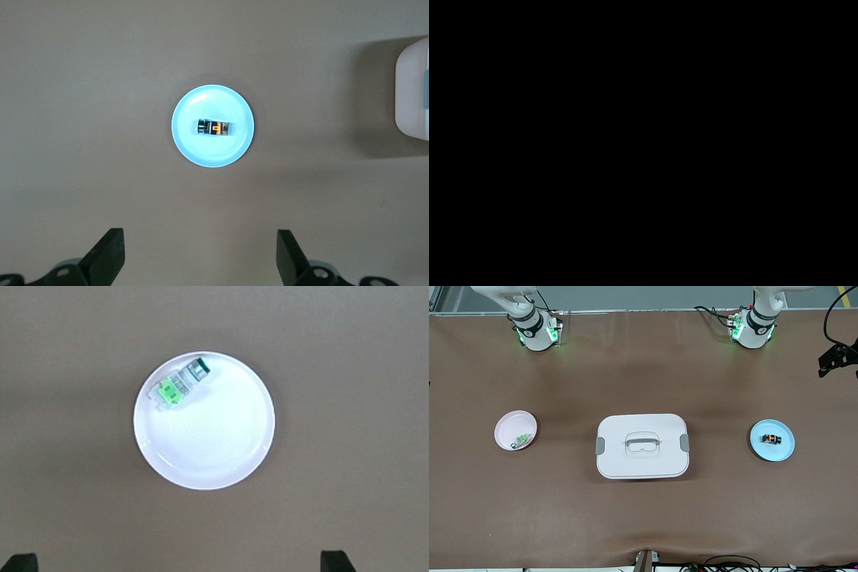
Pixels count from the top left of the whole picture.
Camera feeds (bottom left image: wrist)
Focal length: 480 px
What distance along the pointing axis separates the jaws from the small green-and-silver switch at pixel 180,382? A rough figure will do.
Approximately 45 centimeters.
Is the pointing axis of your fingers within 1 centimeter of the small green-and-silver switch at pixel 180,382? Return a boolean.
False
